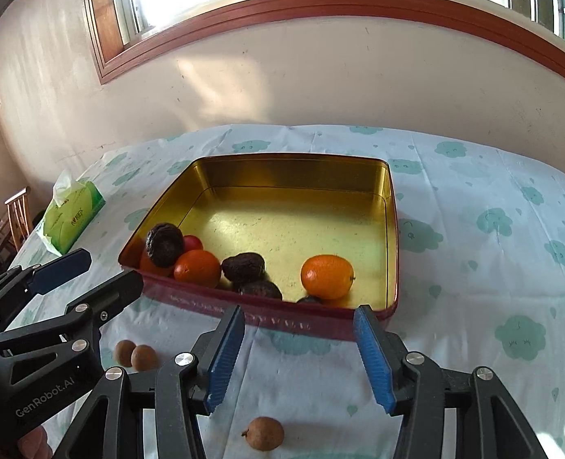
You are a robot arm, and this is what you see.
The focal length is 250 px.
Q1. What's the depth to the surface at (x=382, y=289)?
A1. 0.194 m

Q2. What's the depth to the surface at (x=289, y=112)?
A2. 0.553 m

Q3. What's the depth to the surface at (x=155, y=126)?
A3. 0.694 m

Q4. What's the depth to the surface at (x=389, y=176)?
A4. 0.223 m

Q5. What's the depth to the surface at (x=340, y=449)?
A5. 0.113 m

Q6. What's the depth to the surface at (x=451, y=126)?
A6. 0.432 m

